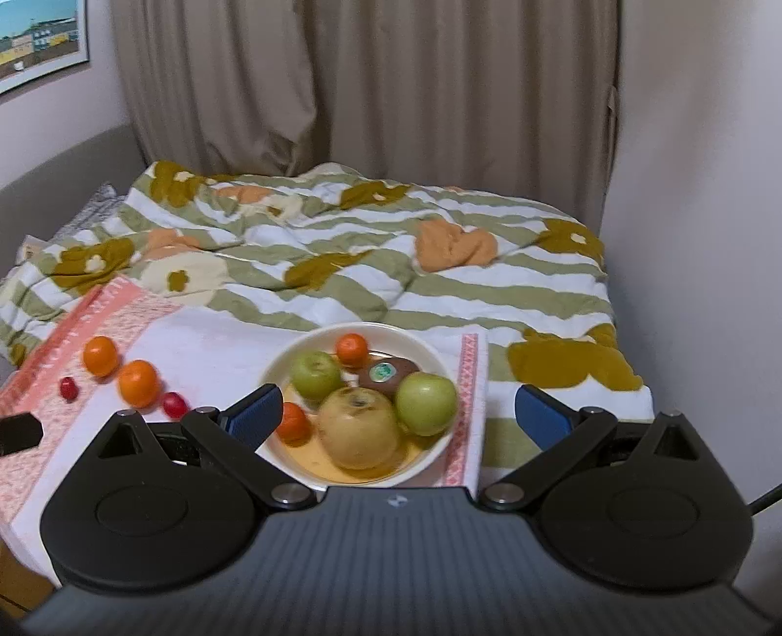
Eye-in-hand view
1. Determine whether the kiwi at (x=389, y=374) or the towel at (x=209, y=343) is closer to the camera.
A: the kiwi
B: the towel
A
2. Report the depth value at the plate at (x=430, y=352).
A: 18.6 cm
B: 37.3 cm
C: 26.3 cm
B
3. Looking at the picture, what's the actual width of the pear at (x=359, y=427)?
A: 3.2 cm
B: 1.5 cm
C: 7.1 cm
C
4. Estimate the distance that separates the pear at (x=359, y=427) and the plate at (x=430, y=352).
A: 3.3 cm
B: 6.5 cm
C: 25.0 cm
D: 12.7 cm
D
